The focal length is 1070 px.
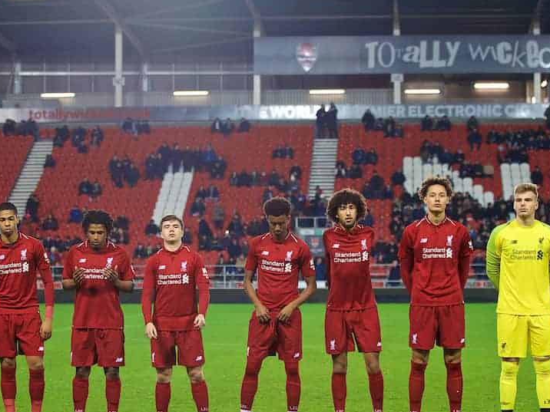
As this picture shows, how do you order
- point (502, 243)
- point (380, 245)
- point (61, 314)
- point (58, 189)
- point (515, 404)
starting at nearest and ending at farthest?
1. point (502, 243)
2. point (515, 404)
3. point (61, 314)
4. point (380, 245)
5. point (58, 189)

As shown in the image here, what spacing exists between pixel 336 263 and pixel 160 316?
1.67m

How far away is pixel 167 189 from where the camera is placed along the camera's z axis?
1511 inches

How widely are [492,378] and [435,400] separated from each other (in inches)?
93.6

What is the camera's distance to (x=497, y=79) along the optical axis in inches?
1775

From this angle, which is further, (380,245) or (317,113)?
(317,113)

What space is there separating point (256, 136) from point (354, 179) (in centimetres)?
521

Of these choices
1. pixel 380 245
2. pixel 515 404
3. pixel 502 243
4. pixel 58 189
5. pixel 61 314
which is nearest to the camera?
pixel 502 243

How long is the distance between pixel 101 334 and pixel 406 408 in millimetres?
3581

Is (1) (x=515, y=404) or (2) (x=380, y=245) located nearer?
(1) (x=515, y=404)

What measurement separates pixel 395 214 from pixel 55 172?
13.6 m

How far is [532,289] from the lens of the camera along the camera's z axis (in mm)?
9359

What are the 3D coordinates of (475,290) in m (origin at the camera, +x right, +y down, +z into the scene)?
(5.83, 2.46, 31.32)

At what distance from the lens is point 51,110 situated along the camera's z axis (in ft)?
140

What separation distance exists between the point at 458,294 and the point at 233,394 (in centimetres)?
385

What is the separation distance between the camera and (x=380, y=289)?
103 ft

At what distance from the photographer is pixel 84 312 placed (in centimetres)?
964

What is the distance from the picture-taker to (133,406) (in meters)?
11.5

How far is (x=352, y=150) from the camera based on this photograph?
40631mm

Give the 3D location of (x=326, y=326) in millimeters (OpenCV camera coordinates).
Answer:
(463, 1095, 9725)

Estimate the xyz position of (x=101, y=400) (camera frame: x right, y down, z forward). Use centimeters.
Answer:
(-193, 217, 1181)

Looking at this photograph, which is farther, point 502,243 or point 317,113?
point 317,113

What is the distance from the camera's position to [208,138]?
136 ft
